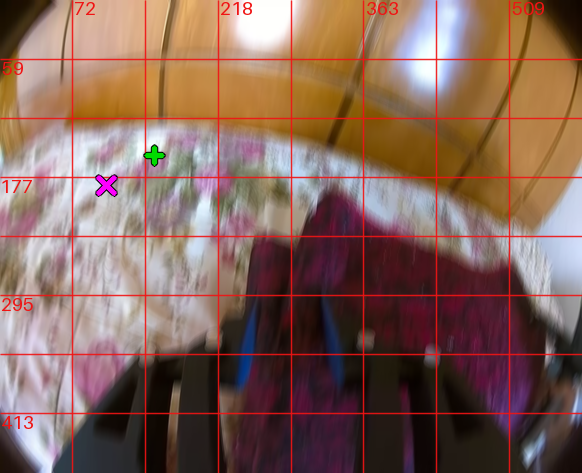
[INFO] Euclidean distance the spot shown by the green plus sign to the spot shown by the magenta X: 8.7 cm
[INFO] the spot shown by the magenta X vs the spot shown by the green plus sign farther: The spot shown by the green plus sign
